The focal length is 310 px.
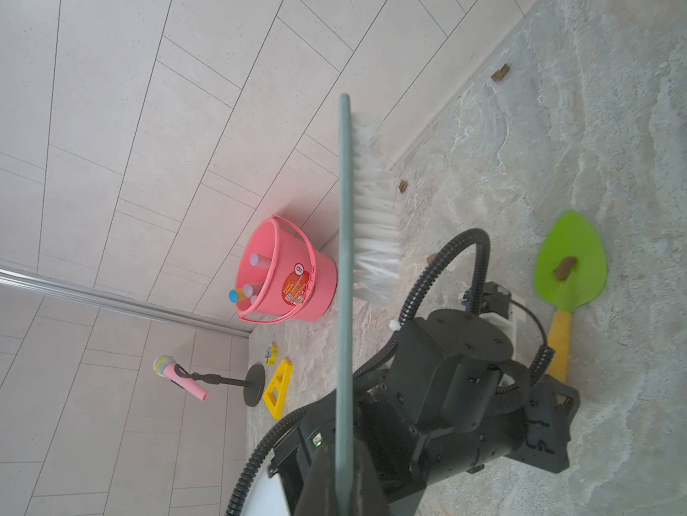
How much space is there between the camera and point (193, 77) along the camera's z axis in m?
0.538

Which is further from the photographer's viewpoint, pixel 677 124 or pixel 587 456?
pixel 677 124

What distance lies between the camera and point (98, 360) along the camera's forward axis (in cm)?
77.5

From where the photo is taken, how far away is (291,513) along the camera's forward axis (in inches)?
7.02

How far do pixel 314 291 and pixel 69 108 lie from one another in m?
0.519

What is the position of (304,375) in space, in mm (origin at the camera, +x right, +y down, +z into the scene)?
(-92, 258, 703)

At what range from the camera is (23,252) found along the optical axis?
2.343 ft

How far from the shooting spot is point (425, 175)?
1.964 ft

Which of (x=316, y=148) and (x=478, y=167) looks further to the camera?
(x=316, y=148)

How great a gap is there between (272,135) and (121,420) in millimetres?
735

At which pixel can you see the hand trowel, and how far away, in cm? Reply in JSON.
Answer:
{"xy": [579, 237], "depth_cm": 36.0}

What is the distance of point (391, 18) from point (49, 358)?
1007 mm

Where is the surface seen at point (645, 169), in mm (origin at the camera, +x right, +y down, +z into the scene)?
(318, -86, 337)

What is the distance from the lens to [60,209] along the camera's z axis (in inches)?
25.77

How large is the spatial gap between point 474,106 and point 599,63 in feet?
0.577

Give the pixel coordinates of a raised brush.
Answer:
[343, 228]

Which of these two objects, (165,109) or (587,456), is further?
(165,109)

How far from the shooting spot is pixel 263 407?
812mm

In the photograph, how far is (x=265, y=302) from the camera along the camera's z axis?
2.026 feet
